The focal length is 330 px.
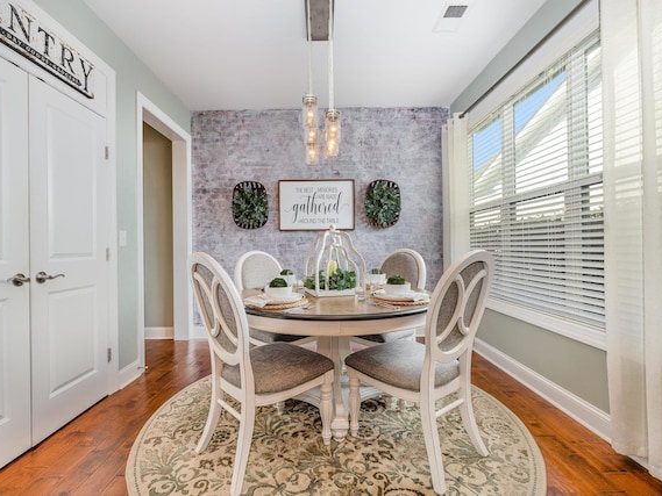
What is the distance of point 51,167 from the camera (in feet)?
6.00

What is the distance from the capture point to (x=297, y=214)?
12.5 feet

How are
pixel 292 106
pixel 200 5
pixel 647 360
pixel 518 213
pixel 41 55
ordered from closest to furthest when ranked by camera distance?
1. pixel 647 360
2. pixel 41 55
3. pixel 200 5
4. pixel 518 213
5. pixel 292 106

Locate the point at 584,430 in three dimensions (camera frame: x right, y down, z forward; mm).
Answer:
(1400, 1011, 1877)

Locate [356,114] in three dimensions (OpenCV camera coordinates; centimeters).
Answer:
(29, -156, 387)

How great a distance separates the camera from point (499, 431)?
72.1 inches

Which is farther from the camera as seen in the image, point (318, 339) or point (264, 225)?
point (264, 225)

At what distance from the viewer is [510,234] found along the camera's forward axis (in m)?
2.79

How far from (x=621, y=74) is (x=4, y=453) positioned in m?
3.45

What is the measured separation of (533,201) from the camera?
8.15ft

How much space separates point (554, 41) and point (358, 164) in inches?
80.6

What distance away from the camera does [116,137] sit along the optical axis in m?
2.47

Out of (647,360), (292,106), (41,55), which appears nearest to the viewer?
(647,360)

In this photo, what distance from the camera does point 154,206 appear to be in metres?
3.81

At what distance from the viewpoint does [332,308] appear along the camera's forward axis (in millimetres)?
1556

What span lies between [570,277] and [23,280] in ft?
10.2

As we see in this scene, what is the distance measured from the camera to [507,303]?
110 inches

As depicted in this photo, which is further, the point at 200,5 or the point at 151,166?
the point at 151,166

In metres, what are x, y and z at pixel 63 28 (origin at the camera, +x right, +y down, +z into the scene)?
(-1.63, -1.33, 1.94)

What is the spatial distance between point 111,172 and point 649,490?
11.3ft

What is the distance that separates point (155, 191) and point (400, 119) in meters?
3.00

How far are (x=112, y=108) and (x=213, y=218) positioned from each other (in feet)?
5.26

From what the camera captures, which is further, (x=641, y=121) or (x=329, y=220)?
(x=329, y=220)
